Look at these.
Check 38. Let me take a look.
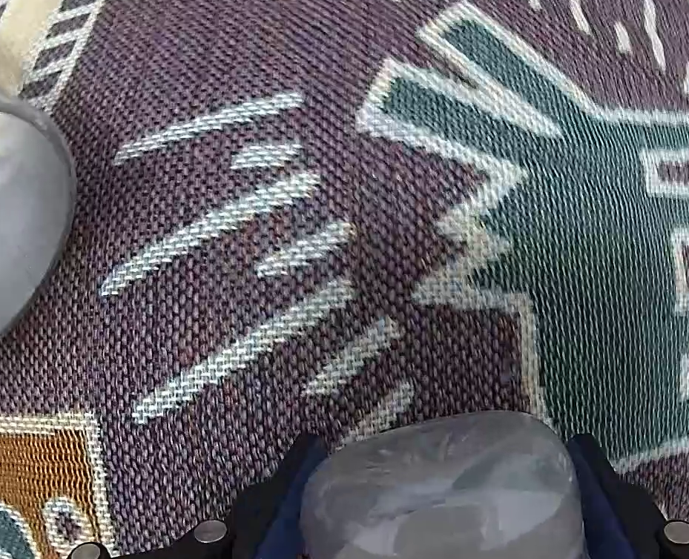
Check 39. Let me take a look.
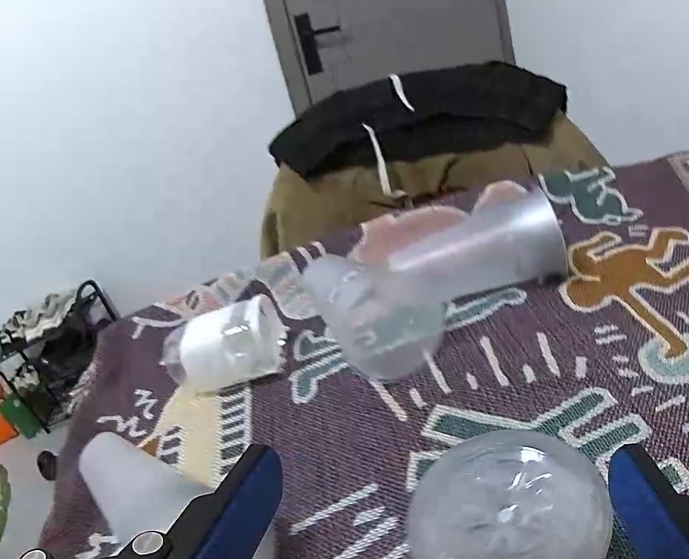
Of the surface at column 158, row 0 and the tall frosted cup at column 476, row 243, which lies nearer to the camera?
The tall frosted cup at column 476, row 243.
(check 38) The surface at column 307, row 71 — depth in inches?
Around 5.7 inches.
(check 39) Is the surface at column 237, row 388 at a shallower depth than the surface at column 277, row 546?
No.
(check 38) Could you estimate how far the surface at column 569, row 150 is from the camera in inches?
Around 5.5 inches.
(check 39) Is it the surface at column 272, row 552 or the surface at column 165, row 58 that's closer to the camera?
The surface at column 272, row 552.
